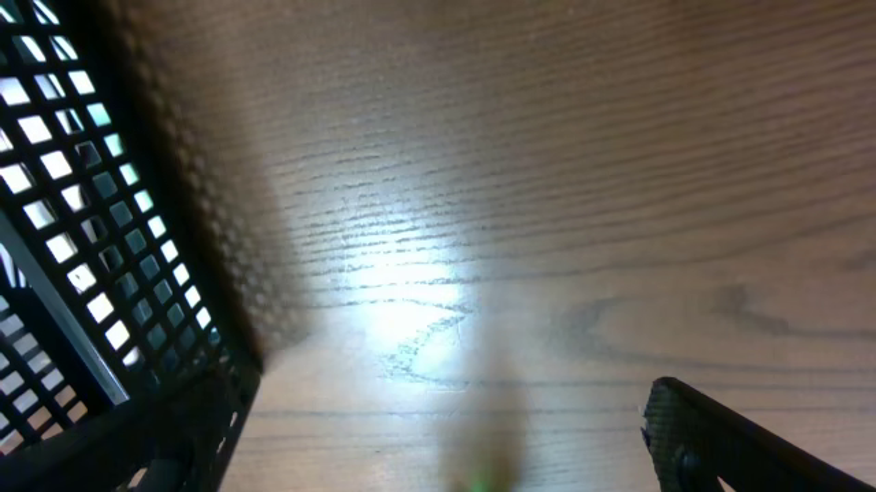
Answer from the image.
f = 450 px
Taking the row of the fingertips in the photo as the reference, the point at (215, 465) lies below it.
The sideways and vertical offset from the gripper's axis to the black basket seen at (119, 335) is 0.117m left and 0.027m down.
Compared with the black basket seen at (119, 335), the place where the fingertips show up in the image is lower.
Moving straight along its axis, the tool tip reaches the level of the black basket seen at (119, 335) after 0.062m.
